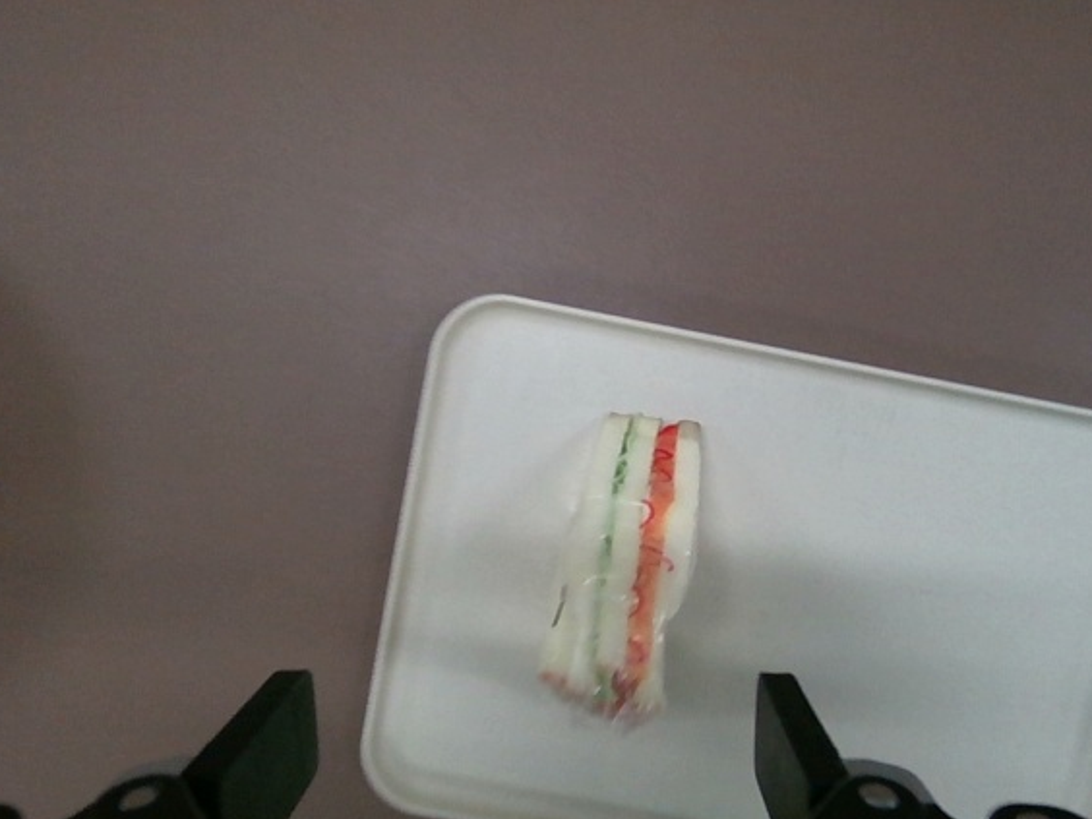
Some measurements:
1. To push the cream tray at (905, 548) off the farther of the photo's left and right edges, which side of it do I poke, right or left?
right
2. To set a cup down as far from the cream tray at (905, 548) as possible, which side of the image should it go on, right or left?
left
